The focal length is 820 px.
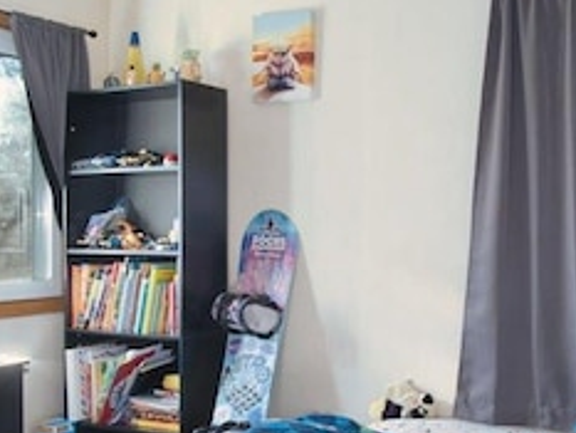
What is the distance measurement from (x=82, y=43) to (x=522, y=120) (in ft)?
6.92

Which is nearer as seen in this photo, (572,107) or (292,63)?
(572,107)

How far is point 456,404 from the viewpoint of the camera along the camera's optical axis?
3.08m

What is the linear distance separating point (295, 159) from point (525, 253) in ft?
3.68

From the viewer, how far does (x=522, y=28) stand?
301 cm

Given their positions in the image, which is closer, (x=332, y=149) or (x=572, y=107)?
(x=572, y=107)

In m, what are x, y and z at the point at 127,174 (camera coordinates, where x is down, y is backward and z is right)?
(-0.19, -3.83, -0.72)

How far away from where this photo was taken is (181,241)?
3481 millimetres

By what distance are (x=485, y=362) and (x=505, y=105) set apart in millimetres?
959

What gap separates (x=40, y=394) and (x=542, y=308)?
222cm

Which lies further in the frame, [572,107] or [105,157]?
[105,157]

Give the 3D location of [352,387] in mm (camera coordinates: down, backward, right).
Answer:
(725, -3449, 279)

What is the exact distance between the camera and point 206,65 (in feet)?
12.6

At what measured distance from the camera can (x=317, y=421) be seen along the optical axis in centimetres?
256

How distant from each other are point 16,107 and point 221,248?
1084 millimetres

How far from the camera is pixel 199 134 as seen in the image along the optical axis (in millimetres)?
3599

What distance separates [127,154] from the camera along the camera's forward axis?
3799 millimetres

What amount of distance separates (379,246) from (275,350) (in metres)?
0.62

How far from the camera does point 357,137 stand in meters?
3.45

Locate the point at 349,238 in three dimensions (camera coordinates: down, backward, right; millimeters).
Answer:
(96, -3469, 269)

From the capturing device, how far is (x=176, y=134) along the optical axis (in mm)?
3770
